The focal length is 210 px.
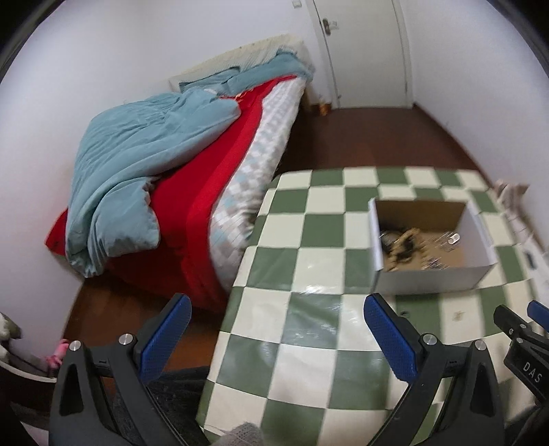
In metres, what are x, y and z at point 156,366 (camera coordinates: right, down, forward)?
(-0.049, 0.054, 0.063)

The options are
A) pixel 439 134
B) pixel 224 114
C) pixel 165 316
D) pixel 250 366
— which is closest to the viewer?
pixel 165 316

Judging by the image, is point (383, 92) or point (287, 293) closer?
point (287, 293)

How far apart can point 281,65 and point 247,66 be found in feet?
1.341

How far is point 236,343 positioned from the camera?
0.261 m

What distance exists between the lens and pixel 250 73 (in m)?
1.477

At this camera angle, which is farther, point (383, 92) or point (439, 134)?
point (383, 92)

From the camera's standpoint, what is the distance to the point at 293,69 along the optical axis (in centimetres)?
138.7

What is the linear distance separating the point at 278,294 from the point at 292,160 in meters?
1.220

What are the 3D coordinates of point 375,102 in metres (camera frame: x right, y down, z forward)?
(1.049, -1.383, 1.738)

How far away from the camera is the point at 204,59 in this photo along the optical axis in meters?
1.603

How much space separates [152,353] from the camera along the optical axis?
6.3 centimetres

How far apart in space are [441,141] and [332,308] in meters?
1.717

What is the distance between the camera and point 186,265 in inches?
17.74

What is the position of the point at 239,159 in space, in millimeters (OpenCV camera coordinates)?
(-102, -204, 551)

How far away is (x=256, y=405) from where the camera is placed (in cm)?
19.7

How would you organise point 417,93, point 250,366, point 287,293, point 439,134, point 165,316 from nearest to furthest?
point 165,316 < point 250,366 < point 287,293 < point 439,134 < point 417,93

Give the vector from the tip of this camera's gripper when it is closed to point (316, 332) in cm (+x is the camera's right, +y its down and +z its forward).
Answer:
(5.2, 9.5, 11.6)

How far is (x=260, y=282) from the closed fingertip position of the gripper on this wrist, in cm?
19.5

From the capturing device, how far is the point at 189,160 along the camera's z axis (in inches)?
23.19

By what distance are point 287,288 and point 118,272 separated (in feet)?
2.336

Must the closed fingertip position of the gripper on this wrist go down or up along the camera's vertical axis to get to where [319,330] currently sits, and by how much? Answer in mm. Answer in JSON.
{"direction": "down", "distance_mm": 92}

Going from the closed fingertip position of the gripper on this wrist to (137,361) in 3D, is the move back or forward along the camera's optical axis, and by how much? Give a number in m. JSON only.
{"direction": "back", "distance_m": 0.076}

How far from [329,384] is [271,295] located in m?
0.152

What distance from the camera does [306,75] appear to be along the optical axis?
4.730 feet

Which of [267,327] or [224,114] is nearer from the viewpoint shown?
[267,327]

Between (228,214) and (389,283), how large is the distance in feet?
1.079
